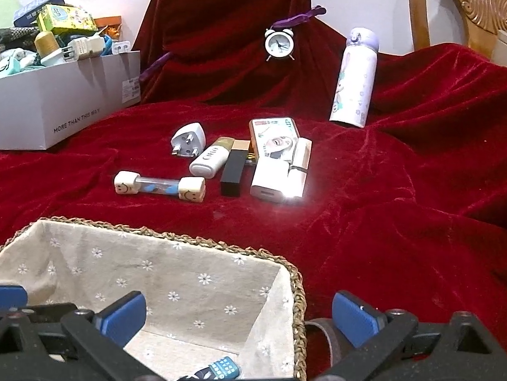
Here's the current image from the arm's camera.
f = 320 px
range to the white bottle at (356, 75): 466 millimetres
the white plug adapter at (187, 143) width (real): 44 millimetres
the white bottle at (356, 75)–the white plug adapter at (187, 143) distance: 313 millimetres
